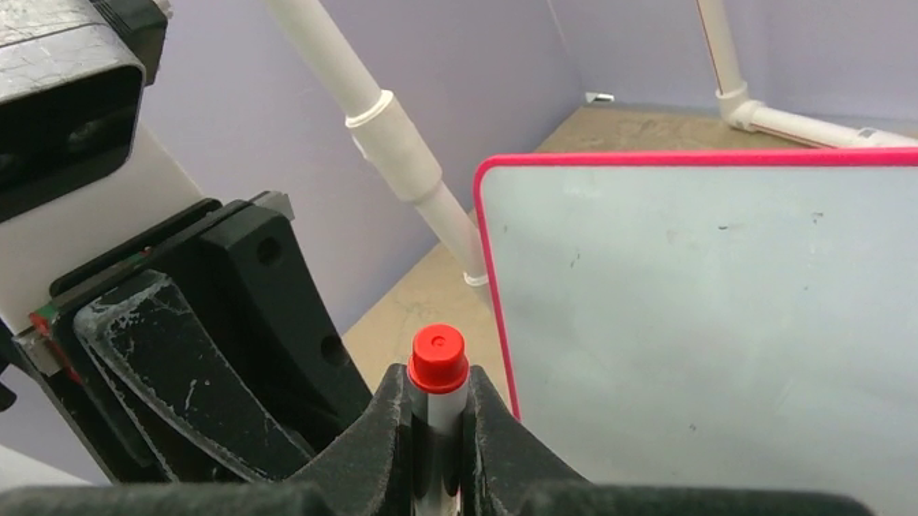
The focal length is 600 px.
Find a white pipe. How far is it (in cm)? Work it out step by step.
Location: (380, 124)
Endpoints: (358, 143), (403, 110)
Size in pixels = √((403 − 358)² + (143 − 110)²) = 56 px
Real size ≈ 3.3 cm
Distance = focal length × real size / size in pixels = 600 × 3.3 / 56 = 35.4 cm
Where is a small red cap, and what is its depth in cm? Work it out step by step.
Location: (440, 367)
Endpoints: (438, 324), (438, 393)
Size in pixels = 393 − 324 = 69 px
Real size ≈ 1.2 cm
Distance = focal length × real size / size in pixels = 600 × 1.2 / 69 = 10.4 cm
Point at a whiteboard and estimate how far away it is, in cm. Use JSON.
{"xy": [754, 299], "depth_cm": 27.6}
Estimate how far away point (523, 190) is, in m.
0.35
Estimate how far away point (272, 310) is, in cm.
15.4
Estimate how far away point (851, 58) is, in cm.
59.8
